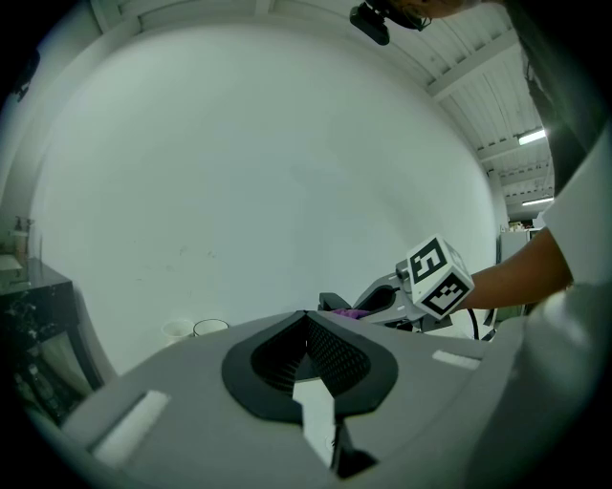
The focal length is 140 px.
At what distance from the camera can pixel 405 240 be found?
47.9cm

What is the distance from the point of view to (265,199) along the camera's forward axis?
0.341m

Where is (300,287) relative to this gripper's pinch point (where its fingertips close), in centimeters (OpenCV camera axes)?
(-2.3, 6.1, 24.7)

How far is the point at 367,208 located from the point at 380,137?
339 mm

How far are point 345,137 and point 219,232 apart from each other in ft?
1.609

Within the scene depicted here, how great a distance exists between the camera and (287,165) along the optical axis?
36.0cm

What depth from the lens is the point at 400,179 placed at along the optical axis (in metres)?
0.485

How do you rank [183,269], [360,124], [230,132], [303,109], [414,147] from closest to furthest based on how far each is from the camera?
[183,269] → [230,132] → [303,109] → [360,124] → [414,147]

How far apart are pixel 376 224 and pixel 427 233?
0.324m

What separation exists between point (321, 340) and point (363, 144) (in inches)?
22.97

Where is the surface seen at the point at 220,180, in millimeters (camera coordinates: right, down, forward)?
(-213, -154, 309)

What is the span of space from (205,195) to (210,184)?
3.0cm

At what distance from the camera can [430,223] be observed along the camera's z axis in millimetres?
539

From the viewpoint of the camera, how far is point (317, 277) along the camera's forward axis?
372 millimetres

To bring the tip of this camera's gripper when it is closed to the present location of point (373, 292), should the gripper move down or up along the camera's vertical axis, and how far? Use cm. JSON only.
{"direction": "down", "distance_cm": 3.8}

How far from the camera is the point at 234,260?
314 millimetres

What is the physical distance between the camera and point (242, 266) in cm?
31.9

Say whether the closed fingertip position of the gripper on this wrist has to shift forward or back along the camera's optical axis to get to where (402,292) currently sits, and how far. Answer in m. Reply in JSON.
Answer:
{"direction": "forward", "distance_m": 0.083}

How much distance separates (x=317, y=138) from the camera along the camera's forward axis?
0.389 m

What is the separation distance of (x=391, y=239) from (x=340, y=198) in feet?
0.762

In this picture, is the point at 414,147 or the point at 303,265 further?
the point at 414,147

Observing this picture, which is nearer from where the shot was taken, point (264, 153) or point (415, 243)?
point (264, 153)

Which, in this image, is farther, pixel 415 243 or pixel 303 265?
pixel 415 243

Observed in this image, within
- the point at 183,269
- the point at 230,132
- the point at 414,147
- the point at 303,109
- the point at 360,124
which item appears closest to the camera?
the point at 183,269

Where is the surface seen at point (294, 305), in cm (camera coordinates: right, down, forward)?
(-3.2, 15.9, 34.9)

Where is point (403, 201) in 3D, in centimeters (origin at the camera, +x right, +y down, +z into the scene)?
(36.9, -15.8, 48.3)

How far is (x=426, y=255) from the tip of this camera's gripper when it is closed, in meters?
0.162
